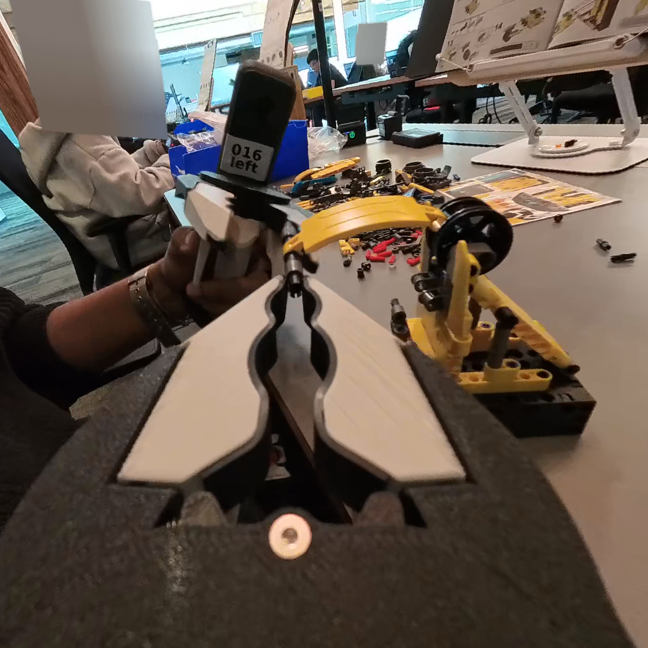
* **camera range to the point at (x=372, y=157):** 798 mm
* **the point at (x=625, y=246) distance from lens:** 328 mm
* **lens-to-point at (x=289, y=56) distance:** 1330 mm
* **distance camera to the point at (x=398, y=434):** 74 mm
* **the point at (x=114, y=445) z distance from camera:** 67 mm
